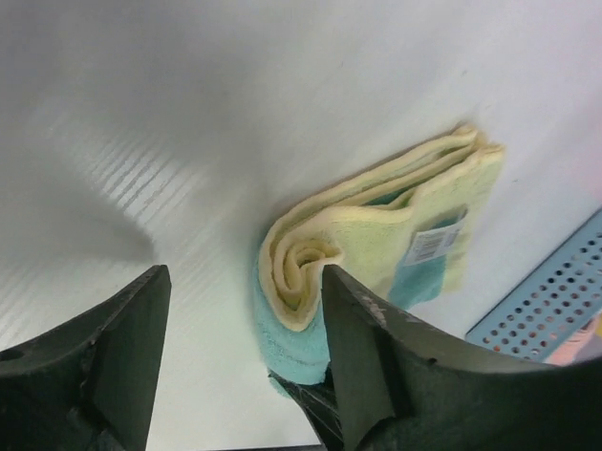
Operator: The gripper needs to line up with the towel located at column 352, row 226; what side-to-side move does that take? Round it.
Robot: Right 2 in
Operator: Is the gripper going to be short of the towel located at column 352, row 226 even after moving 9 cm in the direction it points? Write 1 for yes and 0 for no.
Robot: 0
